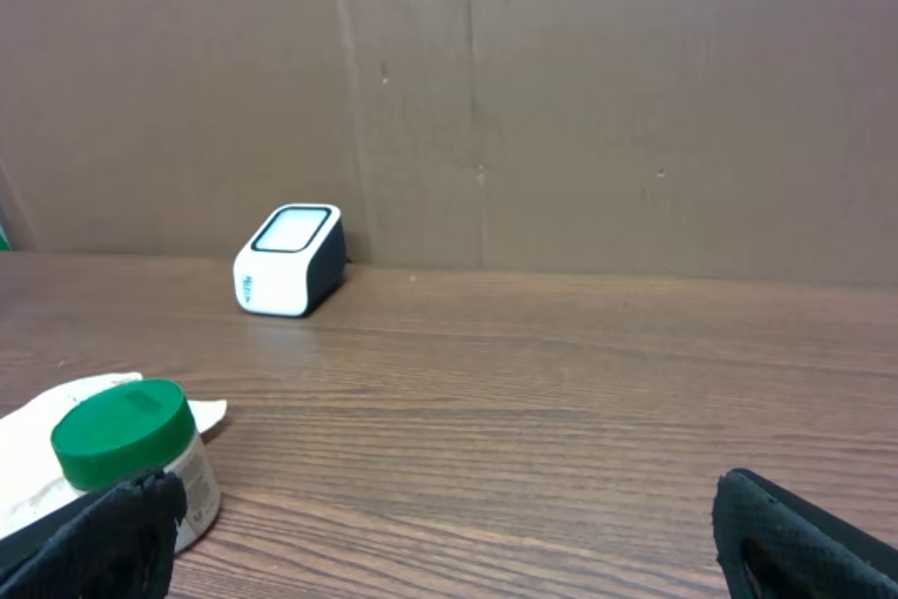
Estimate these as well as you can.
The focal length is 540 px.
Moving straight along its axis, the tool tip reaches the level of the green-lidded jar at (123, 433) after 5.9 inches.
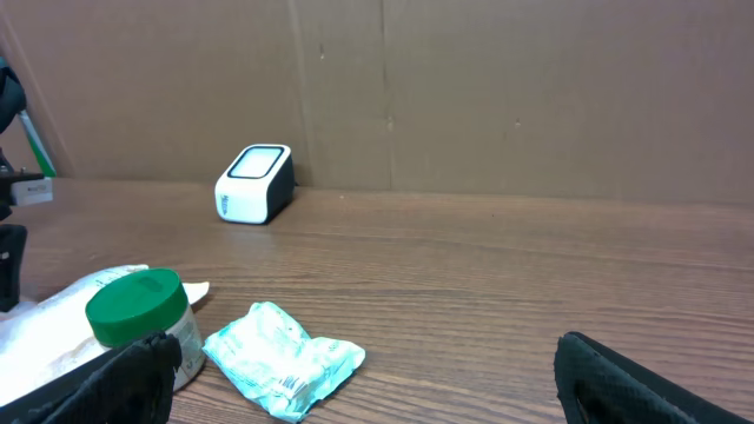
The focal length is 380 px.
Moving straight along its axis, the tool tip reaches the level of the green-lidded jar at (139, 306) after 5.9 inches.
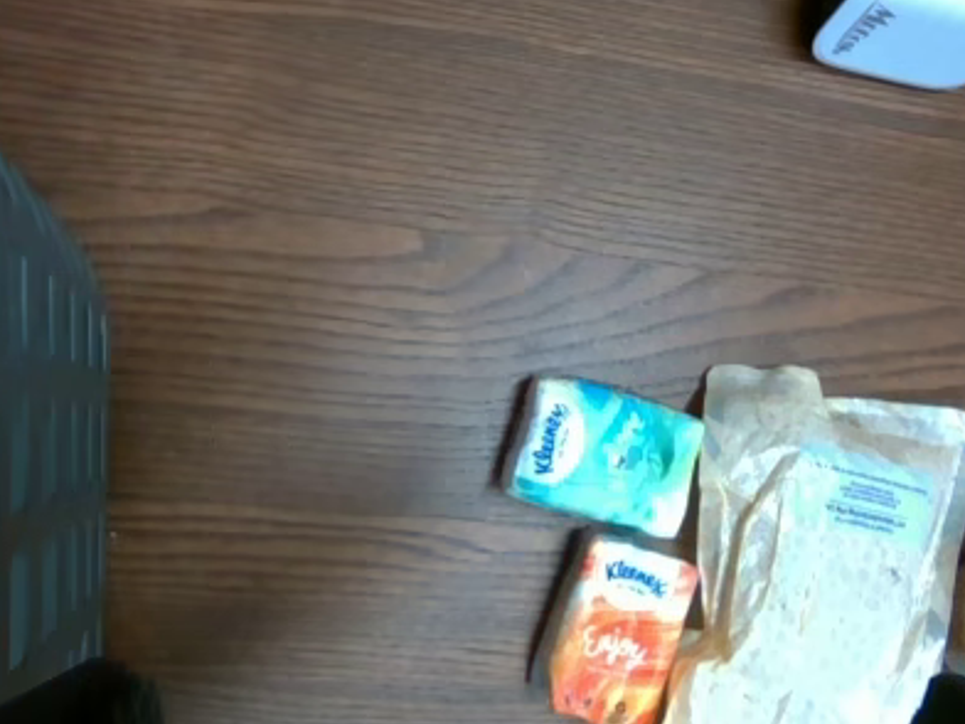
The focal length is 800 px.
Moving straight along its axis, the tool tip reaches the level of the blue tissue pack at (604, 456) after 8.6 inches.
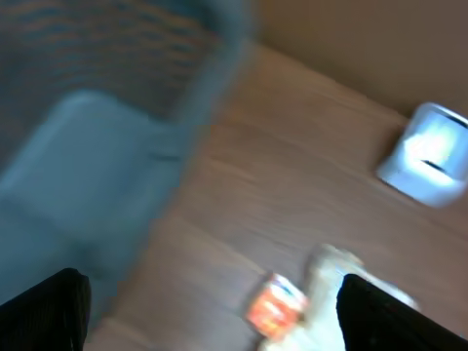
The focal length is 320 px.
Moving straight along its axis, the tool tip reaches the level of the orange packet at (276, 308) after 9.2 inches.
